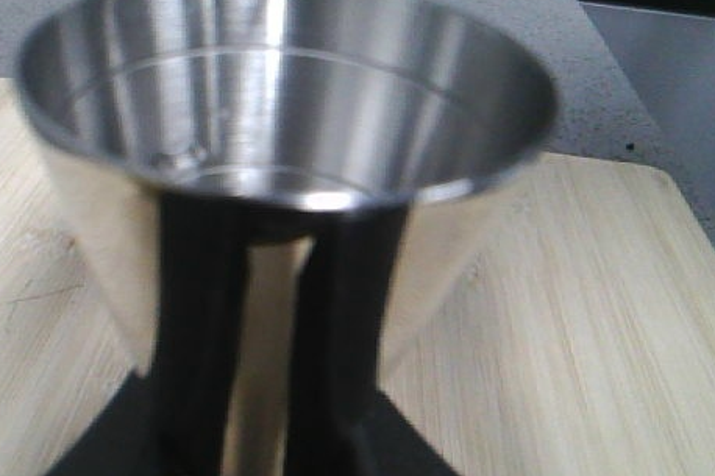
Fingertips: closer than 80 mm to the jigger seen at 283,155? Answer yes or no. yes
